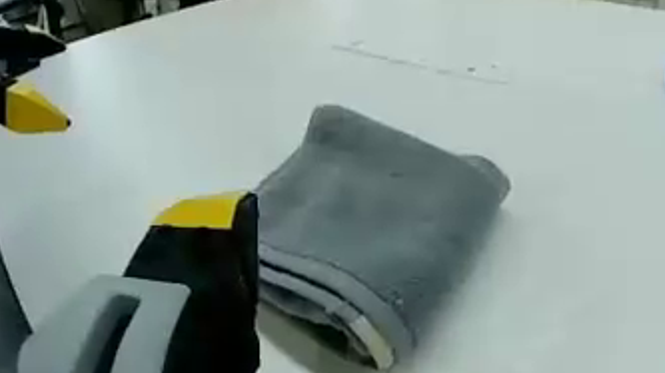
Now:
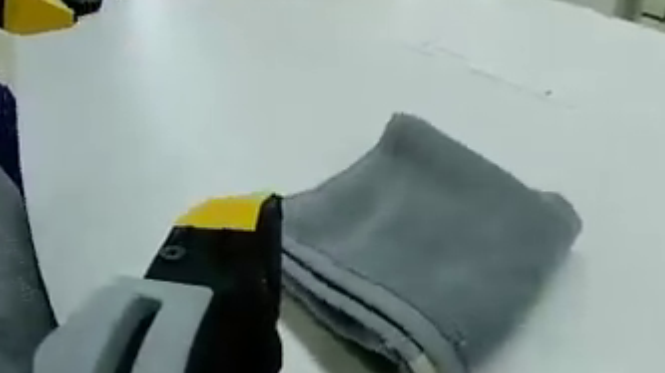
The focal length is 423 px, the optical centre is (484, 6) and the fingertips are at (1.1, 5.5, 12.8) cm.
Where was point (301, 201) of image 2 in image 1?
[261, 197]
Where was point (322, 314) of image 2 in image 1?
[266, 294]
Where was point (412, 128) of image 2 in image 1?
[335, 117]
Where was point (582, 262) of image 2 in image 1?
[515, 220]
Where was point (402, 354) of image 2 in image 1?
[346, 322]
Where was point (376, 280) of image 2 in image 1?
[314, 256]
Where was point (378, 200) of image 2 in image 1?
[309, 186]
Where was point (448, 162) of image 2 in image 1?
[372, 143]
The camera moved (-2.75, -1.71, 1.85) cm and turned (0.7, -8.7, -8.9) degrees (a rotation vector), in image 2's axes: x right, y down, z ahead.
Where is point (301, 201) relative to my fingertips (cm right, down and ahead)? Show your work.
Same point in image 1: (261, 197)
Lens distortion: large, but it has little effect on this depth
Corrected for the turn = (261, 197) rotated by (-0.7, 8.7, 8.9) degrees = (312, 160)
Disparity in y = 160 - 201 = -41 px
Pixels from centre = 160 - 6 = 154 px
Depth = (focal length * move down - pixels from centre * move ahead) / disparity = (423 * (-1.71) - 154 * 1.85) / (-41) = (-723.33 - 284.9) / (-41) = -1008.23 / (-41) = 24.6 cm
Right of the camera ≈ -12.5 cm
Down from the camera ≈ 13.2 cm
From the fingertips = (right, down, depth) - fingertips = (-12.5, 13.2, 24.6) - (1.1, 5.5, 12.8) = (-13.6, 7.7, 11.8) cm
Between the fingers? no
